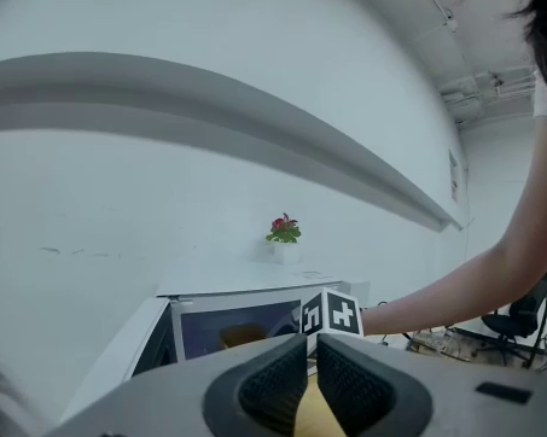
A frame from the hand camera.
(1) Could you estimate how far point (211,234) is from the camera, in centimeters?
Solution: That's 57.0 cm.
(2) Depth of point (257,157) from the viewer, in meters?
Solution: Depth: 0.649 m.
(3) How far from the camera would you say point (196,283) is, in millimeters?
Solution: Close to 292 mm.
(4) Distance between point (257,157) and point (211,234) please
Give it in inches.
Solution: 12.1 in
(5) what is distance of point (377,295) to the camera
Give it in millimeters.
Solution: 921 mm, roughly.
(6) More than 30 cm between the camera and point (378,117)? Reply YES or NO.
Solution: YES
